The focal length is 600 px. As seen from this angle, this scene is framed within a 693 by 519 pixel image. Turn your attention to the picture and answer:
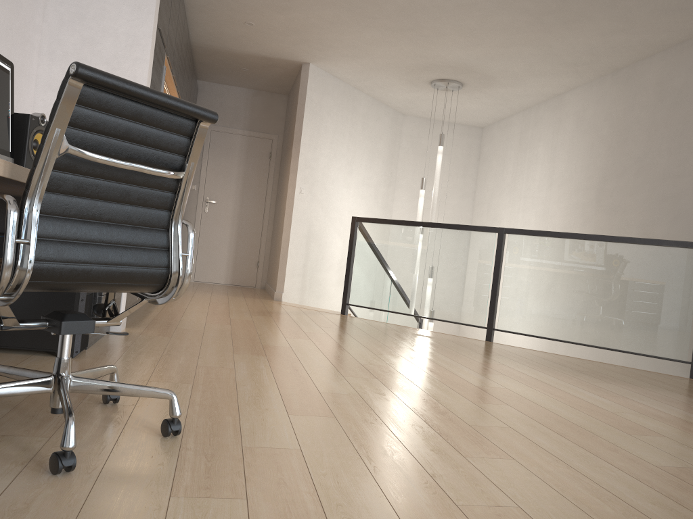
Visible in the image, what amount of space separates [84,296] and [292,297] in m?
4.20

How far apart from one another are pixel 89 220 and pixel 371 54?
5.10m

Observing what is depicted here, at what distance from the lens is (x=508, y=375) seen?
362 cm

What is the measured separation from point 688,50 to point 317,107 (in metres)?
3.72

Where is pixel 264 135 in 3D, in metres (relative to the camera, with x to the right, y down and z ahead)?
(-1.12, -1.70, 8.22)

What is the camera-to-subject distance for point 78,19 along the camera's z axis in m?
3.47

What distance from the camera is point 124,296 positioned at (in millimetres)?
3624

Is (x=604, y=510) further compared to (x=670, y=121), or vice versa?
(x=670, y=121)

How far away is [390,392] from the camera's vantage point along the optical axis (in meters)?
2.78

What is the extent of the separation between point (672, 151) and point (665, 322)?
1.48 metres

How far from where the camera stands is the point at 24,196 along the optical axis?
1454 millimetres

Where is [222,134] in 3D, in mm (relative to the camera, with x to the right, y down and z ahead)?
(-1669, -1697, 8111)

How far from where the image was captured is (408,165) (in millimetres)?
8653

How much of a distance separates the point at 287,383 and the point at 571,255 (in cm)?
310

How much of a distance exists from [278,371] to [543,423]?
49.4 inches

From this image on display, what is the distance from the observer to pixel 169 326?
158 inches

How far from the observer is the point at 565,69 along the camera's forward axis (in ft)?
19.6

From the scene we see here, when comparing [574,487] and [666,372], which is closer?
[574,487]

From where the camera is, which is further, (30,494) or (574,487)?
(574,487)

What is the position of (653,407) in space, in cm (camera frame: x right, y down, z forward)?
(162, 78, 316)

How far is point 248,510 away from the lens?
139cm

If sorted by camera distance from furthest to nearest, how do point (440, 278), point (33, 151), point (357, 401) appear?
1. point (440, 278)
2. point (33, 151)
3. point (357, 401)

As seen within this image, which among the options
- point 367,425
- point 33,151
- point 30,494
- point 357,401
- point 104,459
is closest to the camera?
point 30,494
